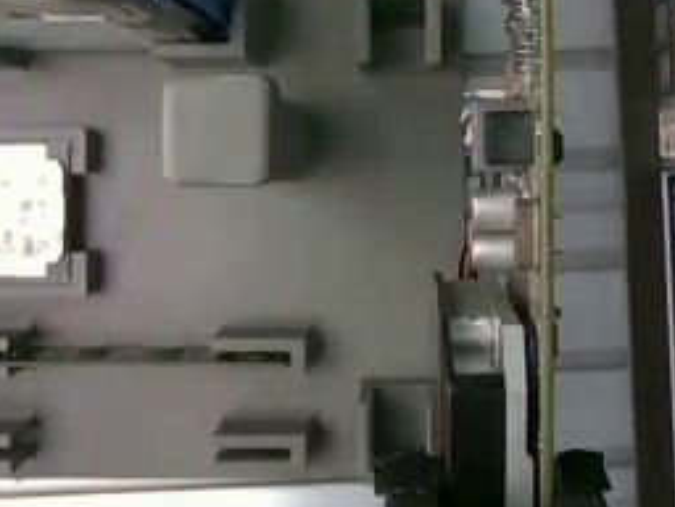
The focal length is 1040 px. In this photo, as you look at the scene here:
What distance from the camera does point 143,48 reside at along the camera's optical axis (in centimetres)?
39.7

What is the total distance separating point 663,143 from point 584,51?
5.0 cm

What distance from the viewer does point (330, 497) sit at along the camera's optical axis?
428 millimetres

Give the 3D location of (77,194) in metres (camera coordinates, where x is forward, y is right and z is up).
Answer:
(0.413, -0.100, 0.024)

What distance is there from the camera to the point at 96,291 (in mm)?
419

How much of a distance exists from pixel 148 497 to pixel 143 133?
147 millimetres

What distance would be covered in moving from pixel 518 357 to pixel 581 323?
0.280 m

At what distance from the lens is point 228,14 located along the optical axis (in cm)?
36.9

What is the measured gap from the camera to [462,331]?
0.146m

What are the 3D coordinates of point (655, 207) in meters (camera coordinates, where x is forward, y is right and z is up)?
(0.387, 0.121, 0.018)

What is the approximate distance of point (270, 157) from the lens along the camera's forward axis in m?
0.273

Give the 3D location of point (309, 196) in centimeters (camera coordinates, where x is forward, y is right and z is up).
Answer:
(41.1, -1.0, 2.3)

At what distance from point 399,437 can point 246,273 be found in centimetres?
8.7

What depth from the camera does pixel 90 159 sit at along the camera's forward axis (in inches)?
16.34

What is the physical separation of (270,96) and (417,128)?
144mm

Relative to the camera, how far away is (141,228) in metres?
0.418

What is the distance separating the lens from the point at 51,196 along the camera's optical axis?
15.91 inches

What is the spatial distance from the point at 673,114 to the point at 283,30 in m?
0.153
